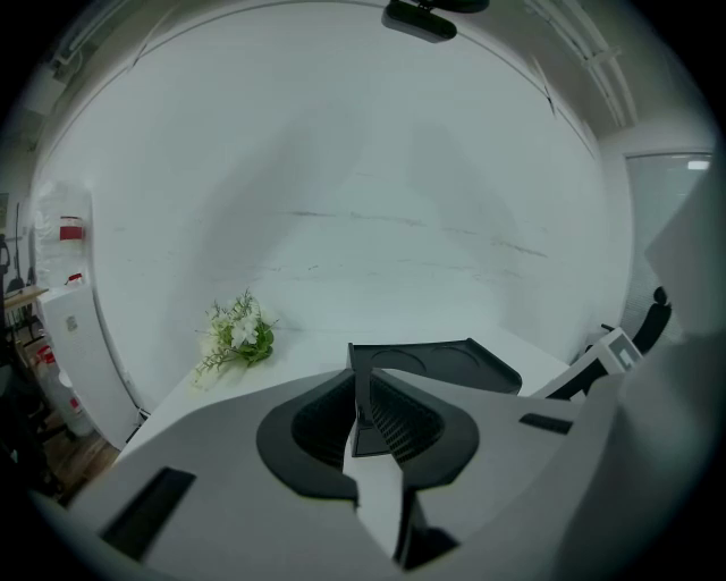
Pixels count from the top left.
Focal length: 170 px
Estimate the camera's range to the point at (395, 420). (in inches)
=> 3.2 inches.
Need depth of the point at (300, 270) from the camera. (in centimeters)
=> 40.6 centimeters.
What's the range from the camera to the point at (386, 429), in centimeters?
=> 8.8 centimeters.
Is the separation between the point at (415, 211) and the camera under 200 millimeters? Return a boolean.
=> False
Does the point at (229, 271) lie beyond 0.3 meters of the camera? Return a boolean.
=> True
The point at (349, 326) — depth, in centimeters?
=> 46.2 centimeters.
